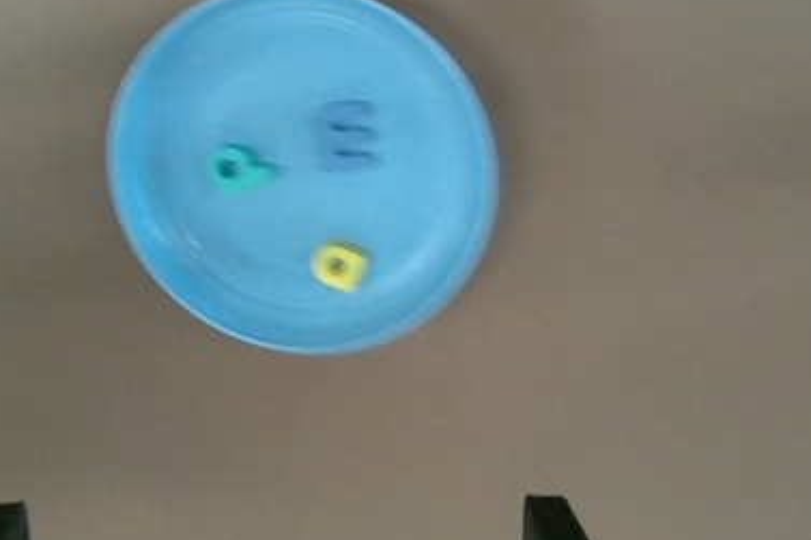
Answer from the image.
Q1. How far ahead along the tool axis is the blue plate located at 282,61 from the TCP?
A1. Approximately 27.0 centimetres.

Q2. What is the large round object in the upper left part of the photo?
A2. A plate

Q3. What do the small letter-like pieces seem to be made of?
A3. Plastic or foam

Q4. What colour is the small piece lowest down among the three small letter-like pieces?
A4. The lowest small piece is yellow.

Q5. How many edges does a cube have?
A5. 12 edges

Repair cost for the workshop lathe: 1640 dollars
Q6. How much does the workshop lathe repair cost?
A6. 1640 dollars

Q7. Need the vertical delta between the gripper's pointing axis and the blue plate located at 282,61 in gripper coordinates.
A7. About 10.9 centimetres up.

